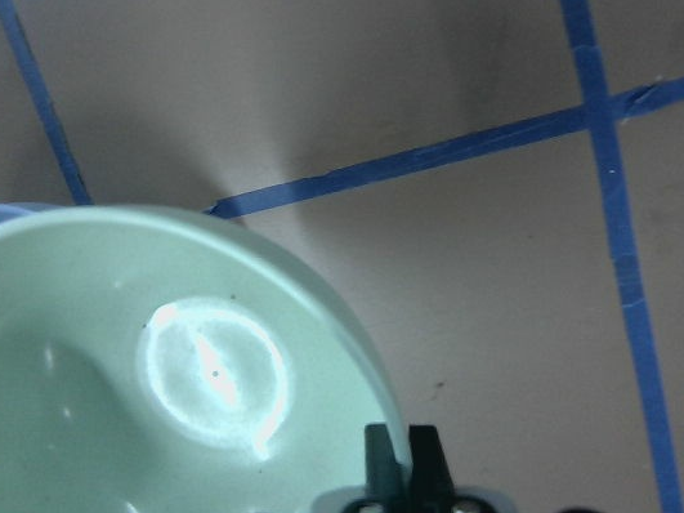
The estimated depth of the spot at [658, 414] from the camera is twenty-seven centimetres.
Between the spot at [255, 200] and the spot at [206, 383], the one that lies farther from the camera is the spot at [255, 200].
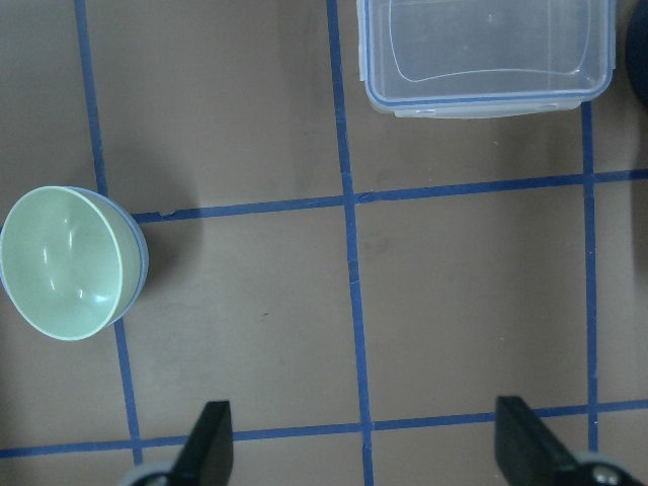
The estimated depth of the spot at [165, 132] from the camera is forty-seven centimetres.
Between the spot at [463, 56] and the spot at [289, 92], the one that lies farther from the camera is the spot at [289, 92].
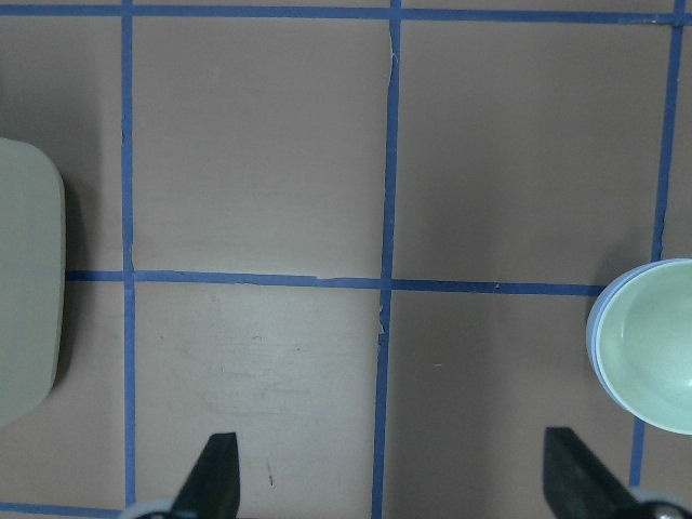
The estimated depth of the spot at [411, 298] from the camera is forty-six centimetres.
